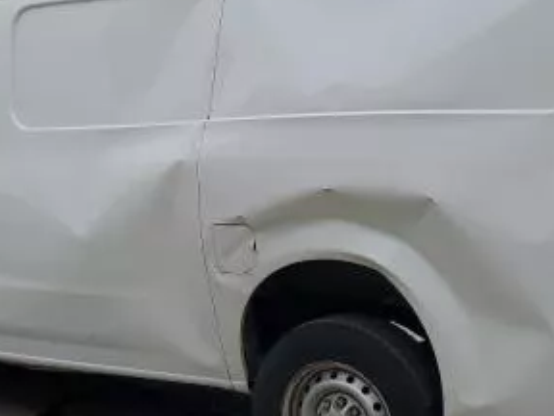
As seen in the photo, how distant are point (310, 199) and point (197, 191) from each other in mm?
554

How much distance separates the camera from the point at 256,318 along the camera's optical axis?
433 centimetres

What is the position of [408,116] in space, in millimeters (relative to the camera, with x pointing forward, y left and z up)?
(3752, -455, 315)

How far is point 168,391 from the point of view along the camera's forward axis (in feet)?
19.6

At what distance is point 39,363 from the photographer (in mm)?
4989

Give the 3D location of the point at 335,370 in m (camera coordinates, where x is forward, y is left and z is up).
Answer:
(4.00, -0.22, -0.60)

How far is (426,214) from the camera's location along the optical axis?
3703 millimetres

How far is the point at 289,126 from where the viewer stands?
4.05 m

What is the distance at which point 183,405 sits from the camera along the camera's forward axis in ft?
18.8

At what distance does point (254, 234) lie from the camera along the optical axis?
415 cm

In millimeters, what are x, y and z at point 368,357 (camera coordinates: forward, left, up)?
(3841, -323, -528)

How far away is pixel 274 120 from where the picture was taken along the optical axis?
410 centimetres

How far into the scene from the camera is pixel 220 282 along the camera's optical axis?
4278 mm
